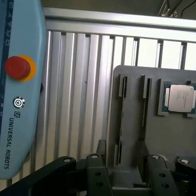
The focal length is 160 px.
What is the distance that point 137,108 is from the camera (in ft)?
0.855

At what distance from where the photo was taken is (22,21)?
228 mm

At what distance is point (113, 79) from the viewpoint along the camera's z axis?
264mm

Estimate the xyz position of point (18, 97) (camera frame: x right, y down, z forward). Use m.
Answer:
(-0.113, 0.000, 0.237)

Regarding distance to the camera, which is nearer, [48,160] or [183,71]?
[183,71]

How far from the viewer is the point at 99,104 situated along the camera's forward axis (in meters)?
0.272

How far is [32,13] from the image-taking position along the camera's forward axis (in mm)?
227

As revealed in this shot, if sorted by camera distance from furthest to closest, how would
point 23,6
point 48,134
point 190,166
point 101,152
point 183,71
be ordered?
point 48,134, point 183,71, point 23,6, point 101,152, point 190,166

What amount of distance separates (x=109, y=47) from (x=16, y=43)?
0.457ft

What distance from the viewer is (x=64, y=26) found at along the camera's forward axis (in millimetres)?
268

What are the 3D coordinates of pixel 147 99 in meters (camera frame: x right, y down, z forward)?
(0.074, 0.002, 0.238)

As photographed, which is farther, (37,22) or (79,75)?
(79,75)

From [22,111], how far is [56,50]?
0.365 feet

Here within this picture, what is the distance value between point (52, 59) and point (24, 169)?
197mm

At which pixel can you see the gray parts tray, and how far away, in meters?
(173,134), 0.259 meters

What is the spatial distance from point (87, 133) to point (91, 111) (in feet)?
0.126

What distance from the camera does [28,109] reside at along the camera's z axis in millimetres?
237

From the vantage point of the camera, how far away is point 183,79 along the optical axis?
253 millimetres
